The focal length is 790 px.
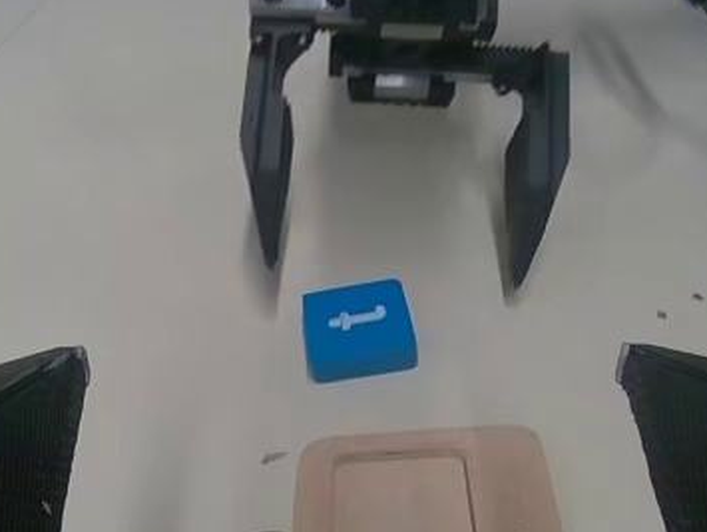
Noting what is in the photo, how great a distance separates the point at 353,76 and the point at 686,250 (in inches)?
4.91

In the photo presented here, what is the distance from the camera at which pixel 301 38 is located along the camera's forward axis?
250mm

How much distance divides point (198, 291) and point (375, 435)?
0.297ft

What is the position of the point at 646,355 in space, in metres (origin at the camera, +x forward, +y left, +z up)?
(0.101, -0.036, -0.011)

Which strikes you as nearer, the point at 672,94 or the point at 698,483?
the point at 698,483

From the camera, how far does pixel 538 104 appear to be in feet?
0.838

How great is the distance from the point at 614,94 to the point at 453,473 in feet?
0.681

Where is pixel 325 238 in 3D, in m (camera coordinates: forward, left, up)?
(0.290, 0.011, 0.010)

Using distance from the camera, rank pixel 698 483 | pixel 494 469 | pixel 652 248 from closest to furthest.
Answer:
pixel 698 483 < pixel 494 469 < pixel 652 248

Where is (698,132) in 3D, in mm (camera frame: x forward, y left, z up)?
(320, -134, 52)

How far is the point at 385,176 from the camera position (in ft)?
1.035

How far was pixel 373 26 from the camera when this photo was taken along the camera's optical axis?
0.773 ft

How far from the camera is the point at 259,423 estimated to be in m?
0.226

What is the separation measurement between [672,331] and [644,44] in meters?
0.183

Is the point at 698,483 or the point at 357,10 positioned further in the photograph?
the point at 357,10

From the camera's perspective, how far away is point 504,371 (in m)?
0.236

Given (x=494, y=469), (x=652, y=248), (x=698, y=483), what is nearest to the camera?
(x=698, y=483)

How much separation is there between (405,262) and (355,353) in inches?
2.15

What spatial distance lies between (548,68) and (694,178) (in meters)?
0.082

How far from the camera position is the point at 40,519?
0.267 ft

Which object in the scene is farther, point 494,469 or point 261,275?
point 261,275

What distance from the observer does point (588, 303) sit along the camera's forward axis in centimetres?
25.5

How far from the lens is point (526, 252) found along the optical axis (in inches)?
9.95
